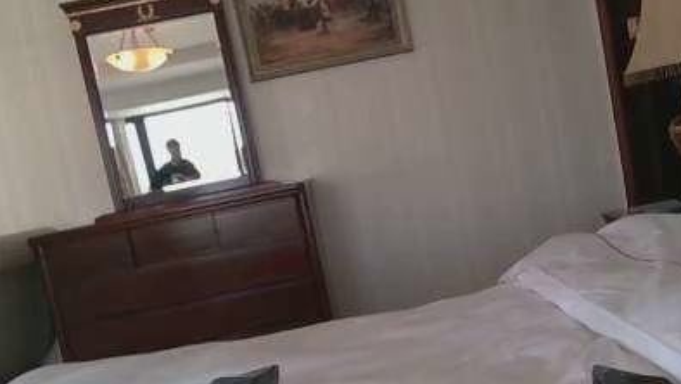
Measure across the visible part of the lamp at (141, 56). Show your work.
True span ~ 20.9 cm
Edge pixels: (121, 36), (154, 69)
Apparent span = sqrt((154 - 121)**2 + (69 - 36)**2) = 47 px
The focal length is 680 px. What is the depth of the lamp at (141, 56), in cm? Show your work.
Distance from the camera = focal length * true span / apparent span = 680 * 20.9 / 47 = 302.4 cm
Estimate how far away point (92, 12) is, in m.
3.056
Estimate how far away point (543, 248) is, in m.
1.531
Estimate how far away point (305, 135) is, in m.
3.275
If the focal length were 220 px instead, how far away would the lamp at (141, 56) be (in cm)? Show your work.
Distance from the camera = focal length * true span / apparent span = 220 * 20.9 / 47 = 97.8 cm
